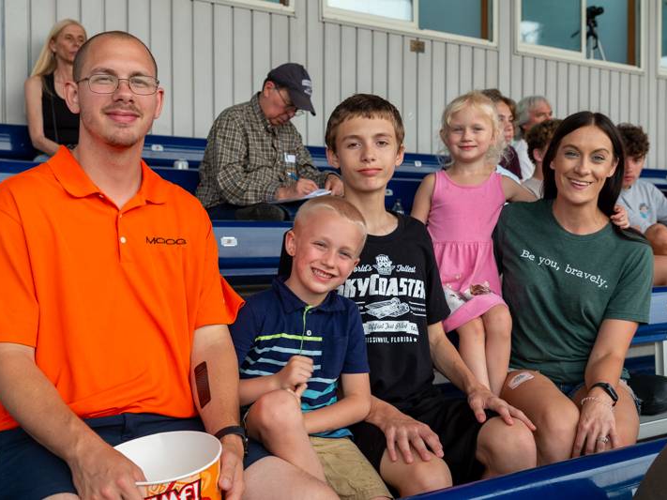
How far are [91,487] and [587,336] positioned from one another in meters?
1.48

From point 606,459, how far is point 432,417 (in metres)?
0.55

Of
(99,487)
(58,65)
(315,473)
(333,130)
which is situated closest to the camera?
(99,487)

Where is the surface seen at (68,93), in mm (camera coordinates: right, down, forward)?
(-564, -334, 1573)

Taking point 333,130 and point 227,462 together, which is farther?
point 333,130

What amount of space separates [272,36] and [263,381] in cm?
447

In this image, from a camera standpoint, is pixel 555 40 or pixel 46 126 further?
pixel 555 40

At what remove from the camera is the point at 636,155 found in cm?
333

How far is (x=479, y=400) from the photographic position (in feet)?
6.02

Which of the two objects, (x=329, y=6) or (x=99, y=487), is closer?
(x=99, y=487)

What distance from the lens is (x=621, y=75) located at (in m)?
7.65

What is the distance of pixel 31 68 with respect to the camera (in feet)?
15.8

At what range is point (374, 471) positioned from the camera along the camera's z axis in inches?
65.3

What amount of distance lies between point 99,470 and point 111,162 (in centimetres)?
65

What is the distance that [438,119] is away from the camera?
6.55 meters

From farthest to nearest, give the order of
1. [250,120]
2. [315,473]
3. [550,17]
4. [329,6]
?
[550,17], [329,6], [250,120], [315,473]

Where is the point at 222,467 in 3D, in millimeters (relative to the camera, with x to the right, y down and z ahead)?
(-195, 383, 1302)

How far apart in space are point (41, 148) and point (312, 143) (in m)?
2.35

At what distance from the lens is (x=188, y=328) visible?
1.58m

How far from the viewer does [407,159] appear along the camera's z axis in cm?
565

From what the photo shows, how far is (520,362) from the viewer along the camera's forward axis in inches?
86.5

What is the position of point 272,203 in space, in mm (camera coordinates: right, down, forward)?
(-265, -204, 3214)

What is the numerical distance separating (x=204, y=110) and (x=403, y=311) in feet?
12.7
